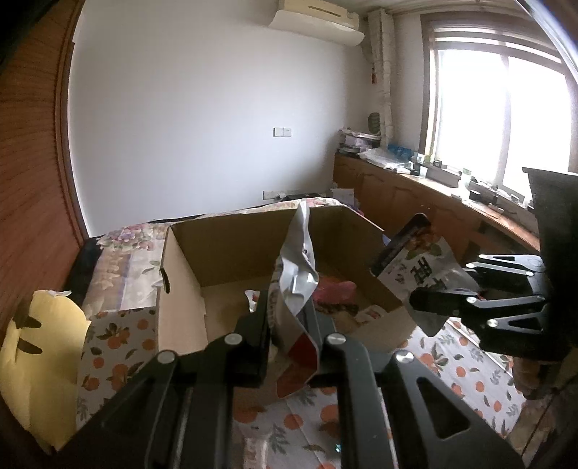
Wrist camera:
Compute the norm of the vector from the spot at (x=236, y=218) to the spot at (x=115, y=222). Report lengths in mm. Leave out the unit.
Answer:
1933
The spot at (x=277, y=310) vs the spot at (x=472, y=172), which is nearer the lens?
Answer:
spot at (x=277, y=310)
Please determine whether the spot at (x=474, y=226) is closer to the camera than the spot at (x=237, y=96). Answer yes or no.
Answer:
Yes
Find the real distance, not the image one, between the spot at (x=237, y=286) and the spot at (x=474, y=226). Report lengths in mm. Leave out the unit.
Answer:
1338
What is the depth value of the spot at (x=115, y=222) in mm? Leave out the unit.
Answer:
1567
From the camera, how far is the spot at (x=237, y=286) in mm? Leave out the unit.
Answer:
369
Estimate the distance that separates the spot at (x=237, y=96) and the spot at (x=472, y=172). Report lengths in mm. Leave out the unit.
Answer:
1927
